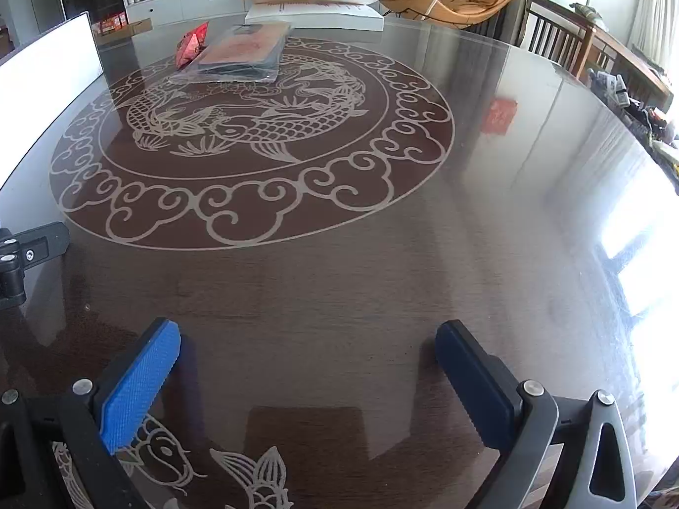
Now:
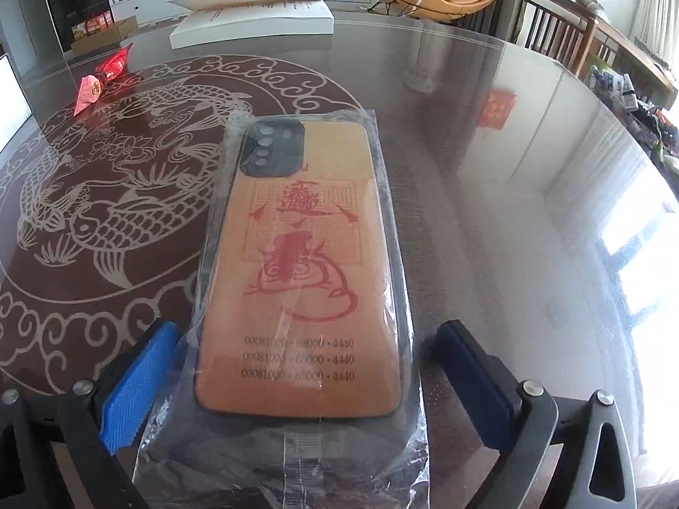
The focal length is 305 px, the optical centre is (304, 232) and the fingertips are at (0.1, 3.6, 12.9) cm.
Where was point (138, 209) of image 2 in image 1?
[284, 120]
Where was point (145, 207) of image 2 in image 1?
[291, 119]
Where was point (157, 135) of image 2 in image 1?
[275, 80]
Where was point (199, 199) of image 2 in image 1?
[337, 116]
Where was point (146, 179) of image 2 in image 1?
[281, 104]
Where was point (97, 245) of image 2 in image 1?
[252, 140]
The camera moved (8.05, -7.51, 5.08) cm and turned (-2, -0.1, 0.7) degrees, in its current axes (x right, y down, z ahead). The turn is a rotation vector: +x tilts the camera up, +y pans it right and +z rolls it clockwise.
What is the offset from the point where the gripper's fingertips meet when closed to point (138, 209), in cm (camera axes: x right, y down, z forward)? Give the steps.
Same point in image 1: (284, 120)
Lens distortion: too large to triangulate
Estimated depth ≈ 15.6 cm
Right of the camera ≈ -9.5 cm
Down from the camera ≈ -1.3 cm
From the fingertips = (right, down, depth) - fingertips = (-9.5, -1.3, 15.6) - (0.1, 3.6, 12.9) = (-9.6, -4.9, 2.7) cm
Would the fingertips close on that exact spot? no
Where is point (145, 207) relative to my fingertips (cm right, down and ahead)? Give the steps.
Same point in image 1: (291, 119)
Lens distortion: too large to triangulate
Estimated depth ≈ 15.7 cm
Right of the camera ≈ -9.1 cm
Down from the camera ≈ -1.4 cm
From the fingertips = (right, down, depth) - fingertips = (-9.1, -1.4, 15.7) - (0.1, 3.6, 12.9) = (-9.2, -5.0, 2.8) cm
Would the fingertips close on that exact spot? no
